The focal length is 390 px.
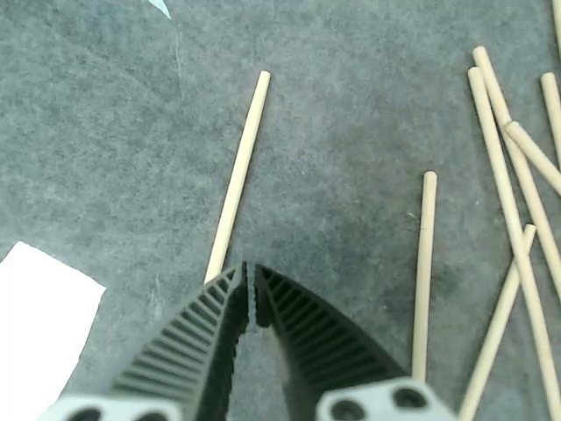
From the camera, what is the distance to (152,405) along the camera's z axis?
7.2cm

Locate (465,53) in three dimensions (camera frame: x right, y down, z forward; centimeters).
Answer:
(8.7, -7.4, 18.7)

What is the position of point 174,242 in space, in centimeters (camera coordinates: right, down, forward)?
(-4.2, 1.2, 15.9)

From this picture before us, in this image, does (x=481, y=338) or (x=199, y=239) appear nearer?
(x=199, y=239)

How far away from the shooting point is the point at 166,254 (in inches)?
6.24

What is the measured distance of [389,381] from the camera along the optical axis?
8.0 centimetres

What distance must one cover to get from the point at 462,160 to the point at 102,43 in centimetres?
16.2

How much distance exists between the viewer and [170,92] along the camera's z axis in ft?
0.525

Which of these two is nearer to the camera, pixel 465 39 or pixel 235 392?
pixel 235 392

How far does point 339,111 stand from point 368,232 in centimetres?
5.5

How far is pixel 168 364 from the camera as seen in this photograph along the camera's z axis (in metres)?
0.087

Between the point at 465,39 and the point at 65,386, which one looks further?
the point at 465,39

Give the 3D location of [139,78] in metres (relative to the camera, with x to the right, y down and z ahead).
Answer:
(-0.055, -0.053, 0.158)

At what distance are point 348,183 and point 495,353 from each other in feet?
0.349

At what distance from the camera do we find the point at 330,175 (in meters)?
0.172

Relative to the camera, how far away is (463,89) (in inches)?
7.32

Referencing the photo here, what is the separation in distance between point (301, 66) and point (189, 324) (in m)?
0.120

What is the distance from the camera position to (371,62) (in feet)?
0.582

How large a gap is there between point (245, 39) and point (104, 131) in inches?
2.71

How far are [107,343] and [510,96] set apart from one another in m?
0.210

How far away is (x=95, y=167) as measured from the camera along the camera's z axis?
0.154 m
